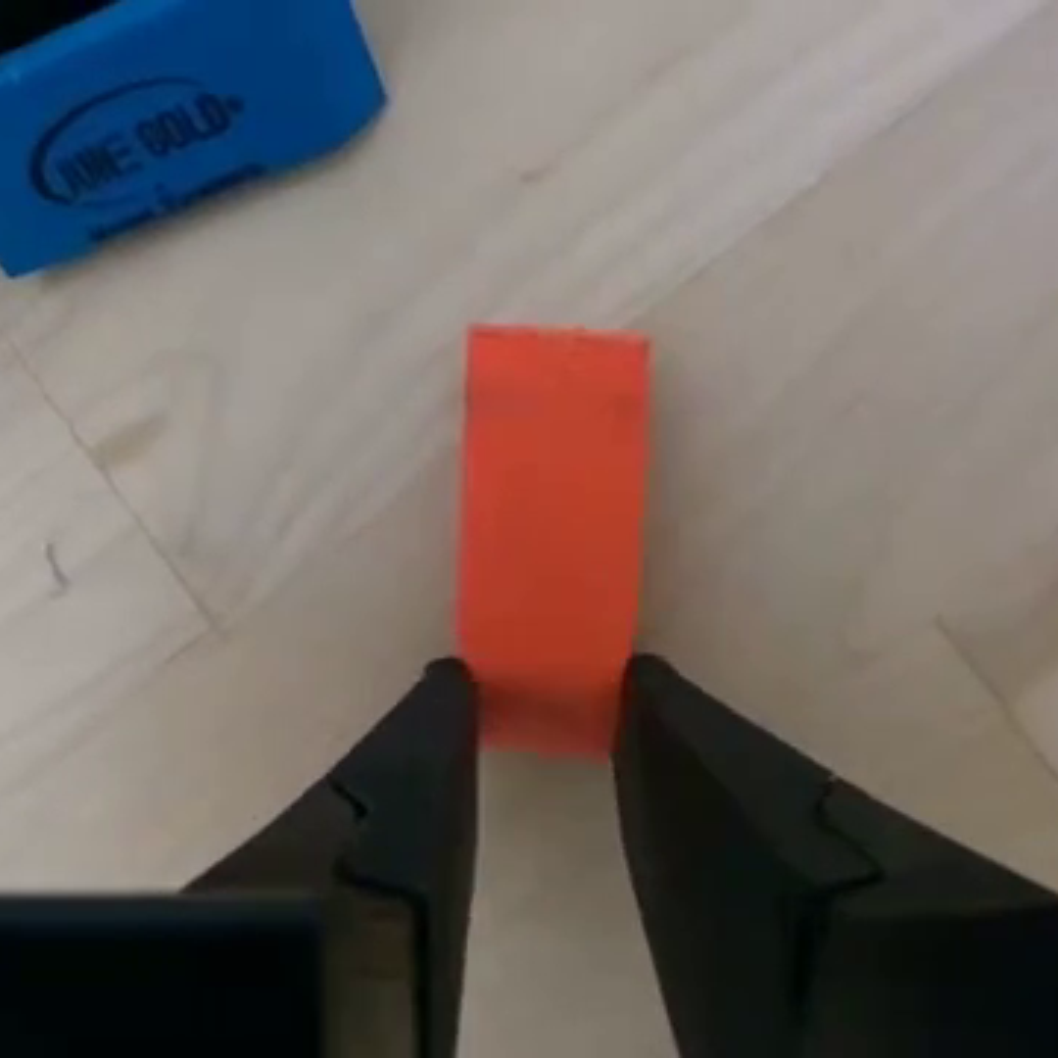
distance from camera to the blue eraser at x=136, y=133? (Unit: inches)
It's 3.8 in away.

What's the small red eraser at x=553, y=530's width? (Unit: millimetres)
Approximately 18 mm.

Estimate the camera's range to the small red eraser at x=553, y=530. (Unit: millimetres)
Maybe 92 mm.

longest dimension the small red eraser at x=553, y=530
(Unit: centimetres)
I'd guess 4.2 cm.

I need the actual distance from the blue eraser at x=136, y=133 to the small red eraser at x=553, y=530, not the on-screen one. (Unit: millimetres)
Around 59 mm.

